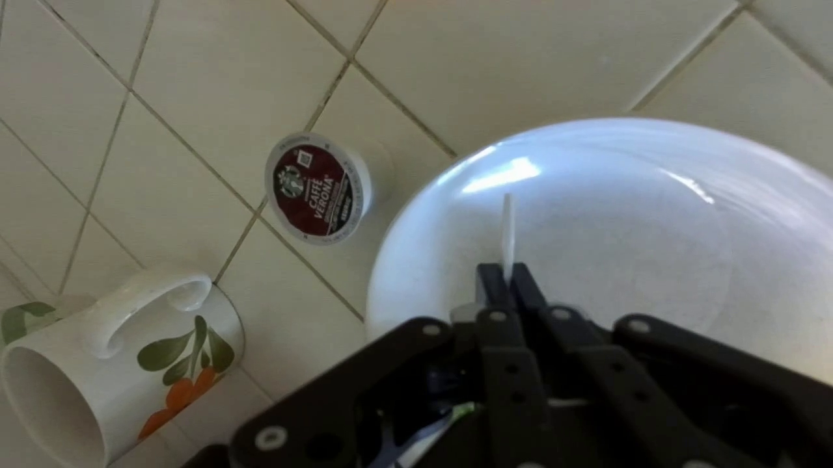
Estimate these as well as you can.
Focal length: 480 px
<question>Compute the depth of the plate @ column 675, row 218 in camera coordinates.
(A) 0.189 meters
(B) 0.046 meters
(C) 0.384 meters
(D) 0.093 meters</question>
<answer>(A)</answer>
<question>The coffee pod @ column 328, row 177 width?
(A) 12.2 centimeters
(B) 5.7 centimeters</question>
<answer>(B)</answer>
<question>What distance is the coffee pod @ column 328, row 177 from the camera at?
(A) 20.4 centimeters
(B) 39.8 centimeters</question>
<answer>(A)</answer>
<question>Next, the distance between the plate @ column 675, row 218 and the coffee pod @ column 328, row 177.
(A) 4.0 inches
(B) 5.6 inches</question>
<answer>(B)</answer>
